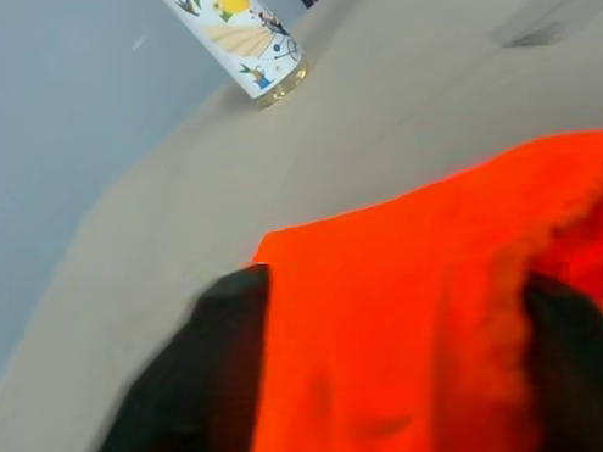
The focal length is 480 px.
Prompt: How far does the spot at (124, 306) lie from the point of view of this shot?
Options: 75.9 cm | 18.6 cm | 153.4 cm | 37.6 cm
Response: 37.6 cm

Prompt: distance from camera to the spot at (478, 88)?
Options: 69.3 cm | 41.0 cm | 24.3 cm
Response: 24.3 cm

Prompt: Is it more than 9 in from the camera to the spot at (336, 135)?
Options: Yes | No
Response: Yes

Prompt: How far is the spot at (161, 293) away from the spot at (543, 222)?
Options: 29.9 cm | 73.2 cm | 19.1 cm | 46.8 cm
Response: 29.9 cm

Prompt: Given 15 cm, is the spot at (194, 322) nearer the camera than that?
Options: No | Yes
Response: Yes

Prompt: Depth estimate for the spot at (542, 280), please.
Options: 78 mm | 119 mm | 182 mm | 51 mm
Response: 78 mm

